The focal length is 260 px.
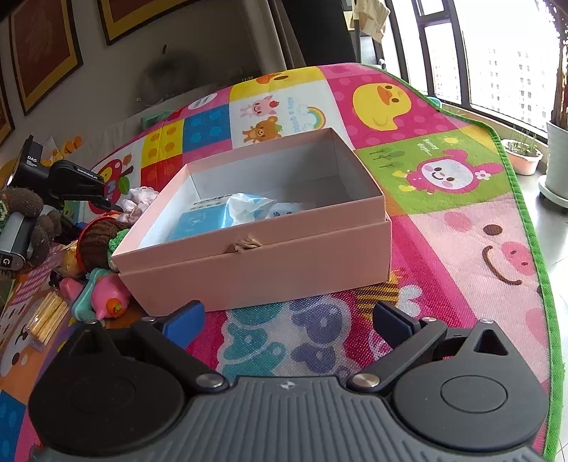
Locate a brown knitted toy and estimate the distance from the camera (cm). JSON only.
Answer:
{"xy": [97, 242], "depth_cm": 23.6}

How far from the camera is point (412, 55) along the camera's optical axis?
2.499 m

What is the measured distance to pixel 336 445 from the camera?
0.037 metres

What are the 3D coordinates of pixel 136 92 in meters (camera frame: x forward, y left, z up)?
(1.102, 0.823, 0.799)

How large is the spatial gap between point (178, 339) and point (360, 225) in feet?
0.377

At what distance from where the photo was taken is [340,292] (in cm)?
18.3

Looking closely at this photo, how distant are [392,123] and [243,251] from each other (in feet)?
1.290

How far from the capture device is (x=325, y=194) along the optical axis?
0.301 m

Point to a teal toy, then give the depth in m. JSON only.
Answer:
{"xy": [83, 306], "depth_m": 0.211}

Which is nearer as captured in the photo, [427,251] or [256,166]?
[427,251]

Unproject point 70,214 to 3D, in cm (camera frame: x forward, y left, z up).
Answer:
(47.8, 52.3, 5.9)

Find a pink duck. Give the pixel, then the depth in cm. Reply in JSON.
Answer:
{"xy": [111, 297], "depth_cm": 19.5}

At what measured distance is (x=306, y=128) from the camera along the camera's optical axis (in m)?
0.431

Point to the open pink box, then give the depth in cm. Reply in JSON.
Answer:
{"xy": [255, 256], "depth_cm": 16.2}

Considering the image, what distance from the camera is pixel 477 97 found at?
176.2cm

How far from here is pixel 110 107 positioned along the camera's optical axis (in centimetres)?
112.9

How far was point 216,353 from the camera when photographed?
0.536 feet

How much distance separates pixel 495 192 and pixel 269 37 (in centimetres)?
79.8

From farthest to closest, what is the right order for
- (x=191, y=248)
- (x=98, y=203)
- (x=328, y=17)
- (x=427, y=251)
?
(x=328, y=17) > (x=98, y=203) > (x=427, y=251) > (x=191, y=248)

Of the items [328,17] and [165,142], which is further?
[328,17]

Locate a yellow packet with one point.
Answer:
(45,318)

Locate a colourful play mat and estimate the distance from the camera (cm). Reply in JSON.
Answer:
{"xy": [443, 249], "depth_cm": 19.1}

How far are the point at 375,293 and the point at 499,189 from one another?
0.217 metres
